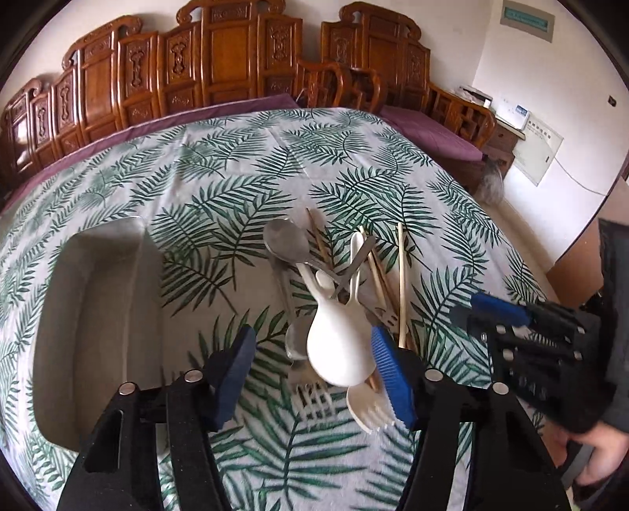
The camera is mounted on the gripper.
Operator: What is the depth value of the white ladle seen at 338,346?
[1] 0.324 metres
[2] 0.661 metres
[3] 0.159 metres
Robot: [3]
Operator: For this image, determine the depth of the leaf-print tablecloth seen at 244,165.
[1] 0.546 metres
[2] 0.333 metres
Robot: [2]
Operator: Check which of the spot at pixel 218,214 and the spot at pixel 390,163 is farther from the camera.
[1] the spot at pixel 218,214
[2] the spot at pixel 390,163
Robot: [2]
Operator: Estimate how far the leaf-print tablecloth seen at 244,165 lies from the white ladle seen at 338,346 in the physical scene.
[1] 0.298 metres
[2] 0.610 metres
Robot: [1]
Operator: Give an estimate of the distance between the spot at pixel 322,212 and the metal spoon seen at 285,240.
[1] 0.040 metres
[2] 0.065 metres
Robot: [2]
Operator: Estimate how far from the lens the metal spoon seen at 285,240 is.
[1] 0.248 metres
[2] 1.044 metres
[3] 0.509 metres
[4] 0.121 metres
Robot: [1]
